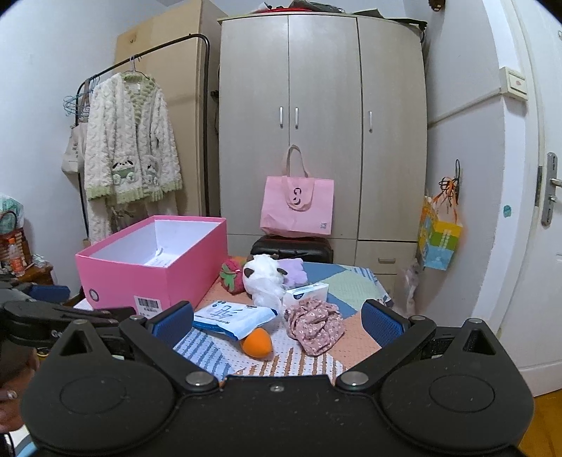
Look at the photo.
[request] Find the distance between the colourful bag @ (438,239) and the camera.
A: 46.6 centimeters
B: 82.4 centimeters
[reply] B
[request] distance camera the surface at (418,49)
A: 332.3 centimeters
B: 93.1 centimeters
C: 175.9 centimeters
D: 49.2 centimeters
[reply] B
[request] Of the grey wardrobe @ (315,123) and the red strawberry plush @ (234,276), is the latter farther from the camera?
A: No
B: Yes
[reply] A
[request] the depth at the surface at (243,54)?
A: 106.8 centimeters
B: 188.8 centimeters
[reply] A
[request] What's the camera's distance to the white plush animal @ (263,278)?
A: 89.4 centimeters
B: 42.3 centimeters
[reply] B
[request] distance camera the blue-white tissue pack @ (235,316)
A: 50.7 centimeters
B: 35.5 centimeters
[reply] B
